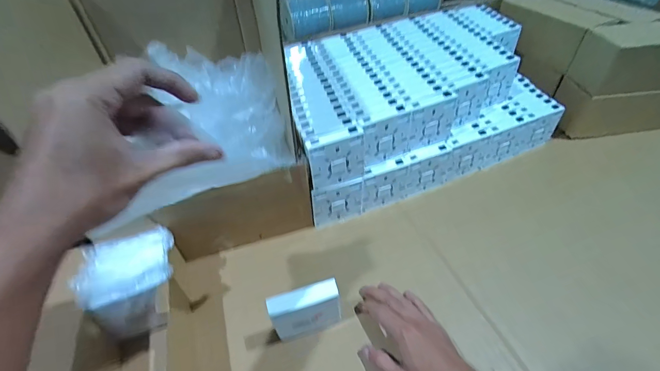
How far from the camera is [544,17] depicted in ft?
2.351

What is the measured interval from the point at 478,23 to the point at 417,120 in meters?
0.346

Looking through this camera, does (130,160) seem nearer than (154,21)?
Yes

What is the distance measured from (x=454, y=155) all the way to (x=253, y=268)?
39.7cm

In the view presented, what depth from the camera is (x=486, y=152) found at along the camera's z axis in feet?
2.083

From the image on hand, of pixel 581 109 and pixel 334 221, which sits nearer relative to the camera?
pixel 334 221

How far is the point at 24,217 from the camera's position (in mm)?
179

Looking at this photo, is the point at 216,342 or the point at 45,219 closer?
the point at 45,219

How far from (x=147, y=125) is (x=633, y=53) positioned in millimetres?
714

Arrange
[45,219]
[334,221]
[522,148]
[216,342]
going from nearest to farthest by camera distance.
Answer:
[45,219]
[216,342]
[334,221]
[522,148]

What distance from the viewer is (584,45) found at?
0.629m

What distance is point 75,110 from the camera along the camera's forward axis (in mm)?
191

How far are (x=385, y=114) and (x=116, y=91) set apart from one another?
369 millimetres

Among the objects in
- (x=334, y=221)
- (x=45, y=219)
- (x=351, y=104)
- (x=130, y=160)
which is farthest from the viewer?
(x=334, y=221)

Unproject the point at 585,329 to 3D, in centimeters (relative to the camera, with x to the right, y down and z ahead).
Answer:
(32.7, 18.4, 42.5)

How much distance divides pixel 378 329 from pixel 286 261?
0.176 m

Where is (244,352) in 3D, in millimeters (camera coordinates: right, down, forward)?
(-112, 218, 435)

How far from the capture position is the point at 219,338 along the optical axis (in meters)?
0.447

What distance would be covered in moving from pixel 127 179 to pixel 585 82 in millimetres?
783

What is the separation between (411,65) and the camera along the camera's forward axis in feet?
1.983

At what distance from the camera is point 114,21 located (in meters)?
0.536

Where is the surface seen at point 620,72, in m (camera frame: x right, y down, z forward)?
(0.505, -0.196, 0.578)

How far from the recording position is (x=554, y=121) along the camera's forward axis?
2.113 ft
